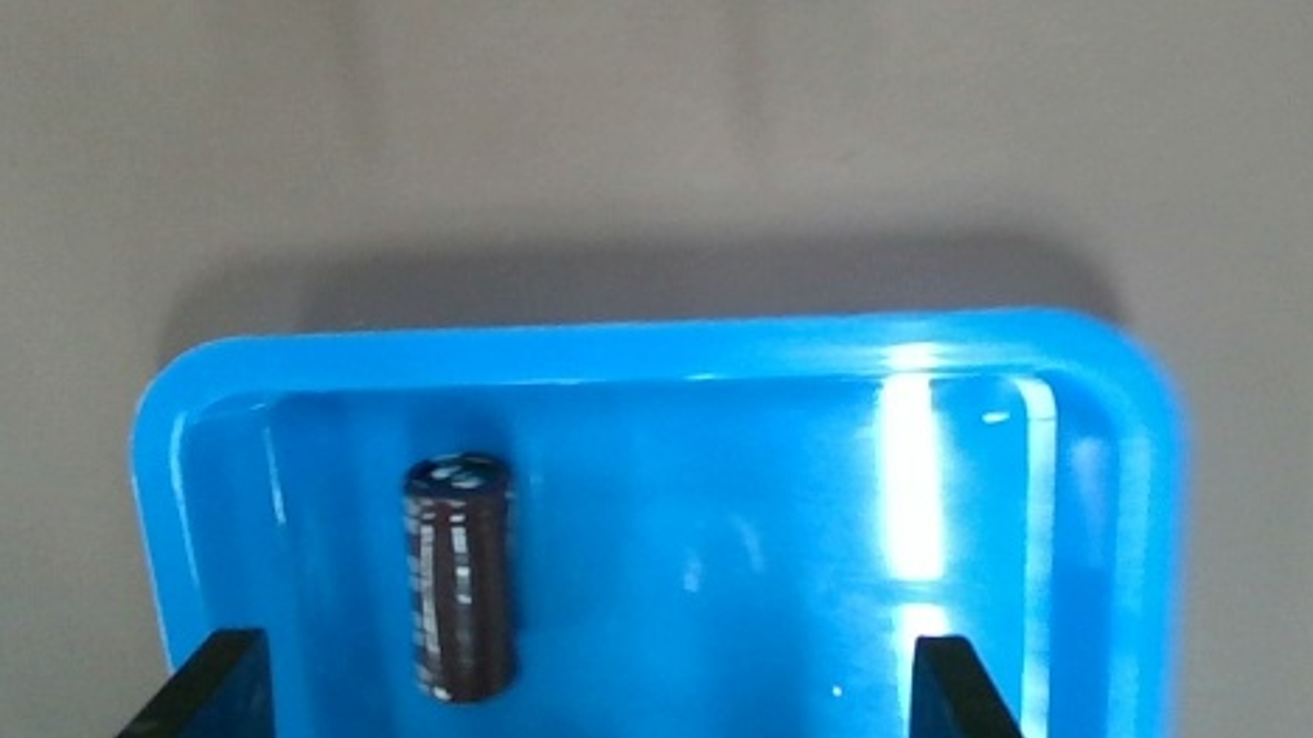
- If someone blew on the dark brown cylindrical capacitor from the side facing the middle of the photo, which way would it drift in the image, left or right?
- Left.
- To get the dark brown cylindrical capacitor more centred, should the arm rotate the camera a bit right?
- No.
